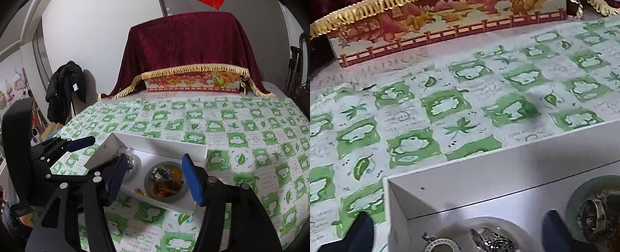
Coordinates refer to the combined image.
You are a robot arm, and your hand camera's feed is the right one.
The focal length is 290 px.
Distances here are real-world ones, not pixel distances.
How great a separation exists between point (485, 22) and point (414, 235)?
1.216ft

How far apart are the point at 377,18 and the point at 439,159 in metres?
0.282

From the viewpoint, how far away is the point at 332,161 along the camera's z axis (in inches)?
9.72

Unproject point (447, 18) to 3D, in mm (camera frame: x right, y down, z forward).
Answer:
(-27, -168, 435)

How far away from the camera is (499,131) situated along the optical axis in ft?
0.799

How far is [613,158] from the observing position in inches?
7.76

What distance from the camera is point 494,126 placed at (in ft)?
0.820

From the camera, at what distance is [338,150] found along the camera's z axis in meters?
0.259

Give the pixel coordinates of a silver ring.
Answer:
(491,245)

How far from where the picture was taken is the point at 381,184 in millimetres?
216

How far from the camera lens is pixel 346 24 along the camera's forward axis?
0.386 m

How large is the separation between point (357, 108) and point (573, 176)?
0.762ft

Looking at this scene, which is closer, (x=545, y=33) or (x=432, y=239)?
(x=432, y=239)

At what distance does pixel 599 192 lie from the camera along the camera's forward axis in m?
0.173

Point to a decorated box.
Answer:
(452, 20)

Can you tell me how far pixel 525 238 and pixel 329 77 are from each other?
1.279 ft

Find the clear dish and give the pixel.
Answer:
(522,247)

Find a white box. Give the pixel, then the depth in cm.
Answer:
(406, 198), 17.3 cm

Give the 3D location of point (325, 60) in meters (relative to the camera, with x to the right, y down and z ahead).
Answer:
(-0.247, -0.119, 0.469)

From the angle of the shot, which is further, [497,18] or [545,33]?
[497,18]

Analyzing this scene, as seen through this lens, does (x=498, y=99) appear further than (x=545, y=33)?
No
